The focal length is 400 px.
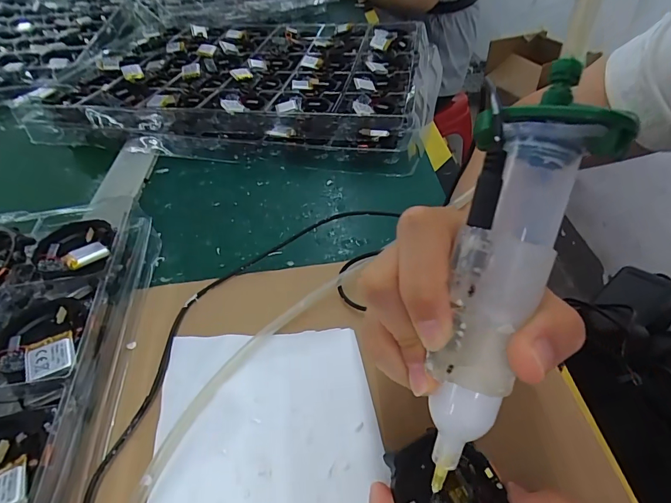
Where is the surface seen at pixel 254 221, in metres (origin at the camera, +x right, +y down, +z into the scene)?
(-0.069, -0.026, 0.345)

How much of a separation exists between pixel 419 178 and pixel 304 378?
8.78 inches

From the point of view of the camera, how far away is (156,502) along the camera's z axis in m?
0.188

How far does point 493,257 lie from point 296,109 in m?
0.318

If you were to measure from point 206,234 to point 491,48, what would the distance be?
165.6cm

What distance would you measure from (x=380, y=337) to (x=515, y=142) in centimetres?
8.5

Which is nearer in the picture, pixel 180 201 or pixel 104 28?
pixel 180 201

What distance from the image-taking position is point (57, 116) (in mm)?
450

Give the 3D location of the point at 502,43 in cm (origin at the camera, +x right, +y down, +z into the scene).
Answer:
(65.6, -81.5, 154.7)

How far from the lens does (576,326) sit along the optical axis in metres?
0.130

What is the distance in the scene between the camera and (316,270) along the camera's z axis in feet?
0.966

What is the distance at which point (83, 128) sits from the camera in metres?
0.447

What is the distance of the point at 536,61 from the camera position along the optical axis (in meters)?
1.654

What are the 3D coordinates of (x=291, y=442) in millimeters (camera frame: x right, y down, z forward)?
(-22, 97, 205)

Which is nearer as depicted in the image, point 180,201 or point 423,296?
point 423,296

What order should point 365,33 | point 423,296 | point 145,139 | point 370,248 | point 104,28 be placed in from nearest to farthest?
1. point 423,296
2. point 370,248
3. point 145,139
4. point 365,33
5. point 104,28

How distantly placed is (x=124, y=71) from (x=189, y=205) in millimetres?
252

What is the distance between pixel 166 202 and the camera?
0.372 m

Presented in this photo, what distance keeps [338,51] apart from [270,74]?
9.6 cm

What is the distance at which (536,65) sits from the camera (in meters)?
1.641

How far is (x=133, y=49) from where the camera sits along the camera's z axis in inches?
22.33

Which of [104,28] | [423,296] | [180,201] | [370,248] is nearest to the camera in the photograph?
[423,296]

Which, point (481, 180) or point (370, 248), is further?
point (370, 248)
